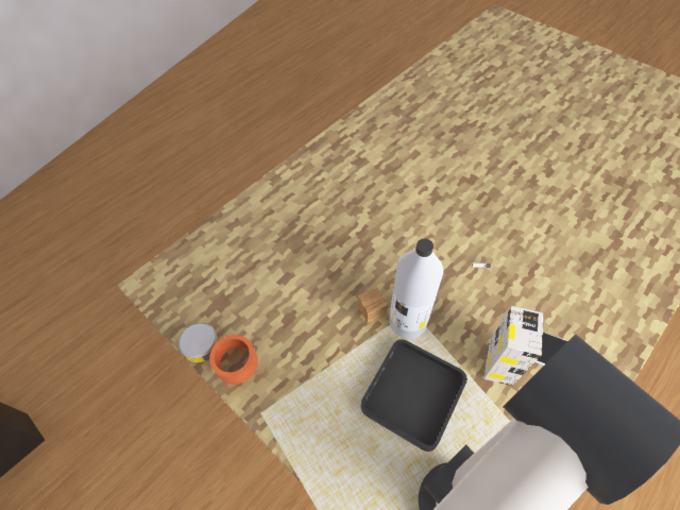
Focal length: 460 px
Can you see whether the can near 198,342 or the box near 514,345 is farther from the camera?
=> the can
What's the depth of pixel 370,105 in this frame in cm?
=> 150.0 cm
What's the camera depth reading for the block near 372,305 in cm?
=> 103.9 cm
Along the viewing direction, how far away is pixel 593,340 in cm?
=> 103.2 cm
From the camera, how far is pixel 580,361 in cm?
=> 39.7 cm
